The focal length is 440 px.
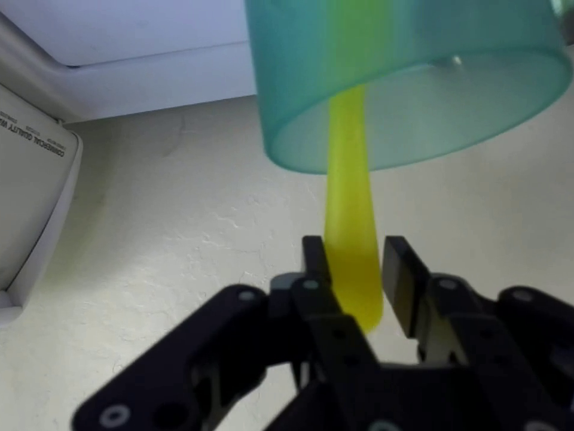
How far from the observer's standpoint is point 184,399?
3.31 inches

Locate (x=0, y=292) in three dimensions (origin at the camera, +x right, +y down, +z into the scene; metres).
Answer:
(-0.236, 0.063, 0.354)

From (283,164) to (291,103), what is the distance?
3.7 cm

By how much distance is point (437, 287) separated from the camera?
0.126 metres

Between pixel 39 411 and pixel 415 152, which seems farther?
pixel 39 411

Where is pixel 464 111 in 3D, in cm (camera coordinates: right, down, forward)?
(6.2, -3.7, 15.7)

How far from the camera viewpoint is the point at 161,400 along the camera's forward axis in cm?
8.2

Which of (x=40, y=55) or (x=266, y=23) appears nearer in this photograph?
(x=266, y=23)

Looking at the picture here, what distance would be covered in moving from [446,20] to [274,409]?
1.326ft

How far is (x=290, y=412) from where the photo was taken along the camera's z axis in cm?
8.3

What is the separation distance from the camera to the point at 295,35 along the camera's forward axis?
0.350 ft

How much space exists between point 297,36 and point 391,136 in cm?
7.8

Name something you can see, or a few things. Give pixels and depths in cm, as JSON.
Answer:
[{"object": "knife handle", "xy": [348, 179], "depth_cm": 16.1}]

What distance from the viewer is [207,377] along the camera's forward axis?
97 millimetres

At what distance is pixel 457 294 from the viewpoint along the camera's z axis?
12.3 centimetres

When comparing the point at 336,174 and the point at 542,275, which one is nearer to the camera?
the point at 336,174

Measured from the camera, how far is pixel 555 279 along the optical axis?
16.95 inches

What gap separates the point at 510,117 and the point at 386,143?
4.4 centimetres
